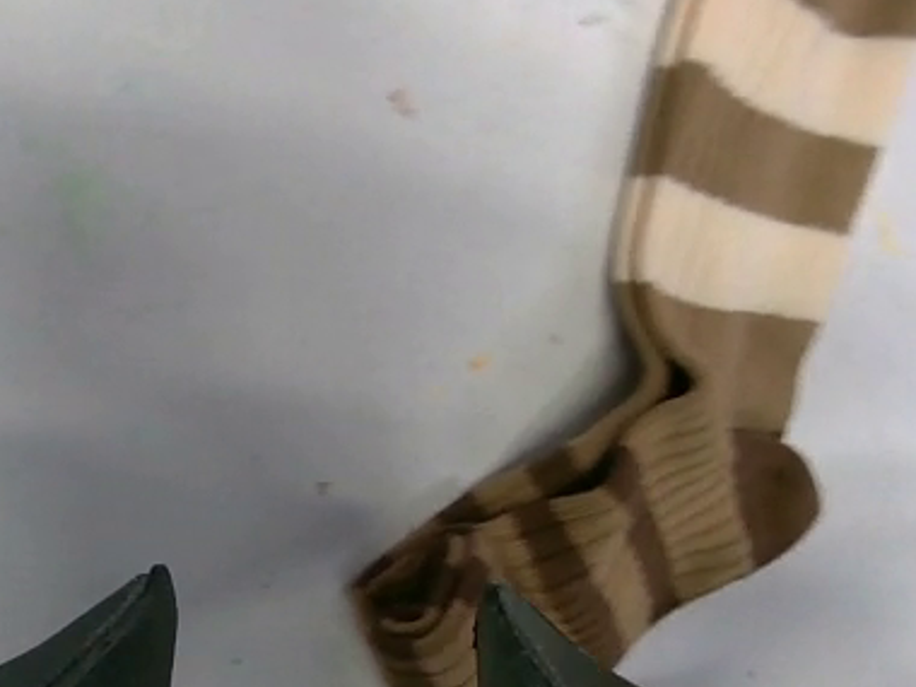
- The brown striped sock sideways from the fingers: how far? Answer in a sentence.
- The horizontal offset in the image from the tool tip to the brown striped sock is 105 mm to the right.
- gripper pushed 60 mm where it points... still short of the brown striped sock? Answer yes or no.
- Yes.
